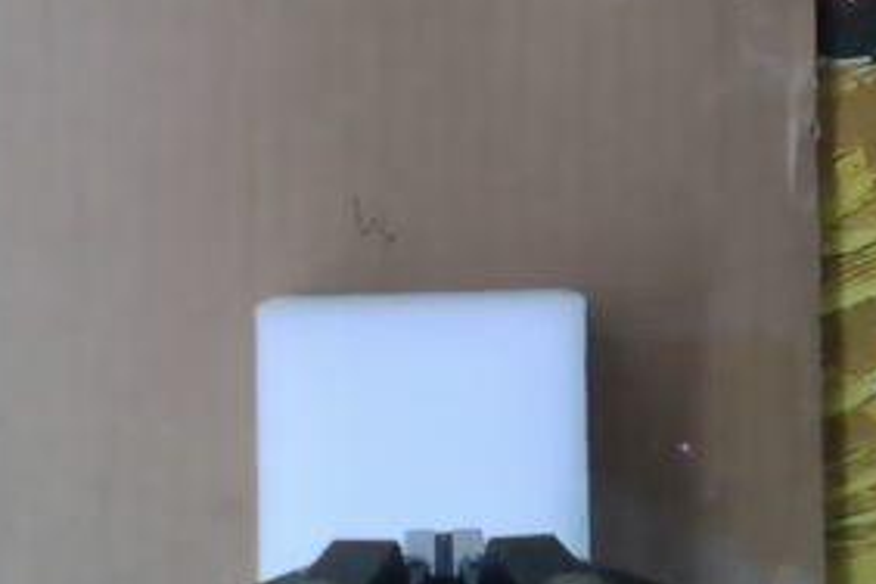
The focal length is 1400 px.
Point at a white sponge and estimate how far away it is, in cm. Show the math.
Pixel: (420, 383)
Edges: (260, 436), (586, 431)
Size in the image = sqrt((586 - 260)**2 + (436 - 431)**2) = 326 px
True size ~ 6.9 cm
Depth = focal length * true size / size in the image = 1400 * 6.9 / 326 = 29.6 cm
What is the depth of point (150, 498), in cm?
32.2
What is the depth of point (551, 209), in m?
0.325
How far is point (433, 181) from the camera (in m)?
0.326
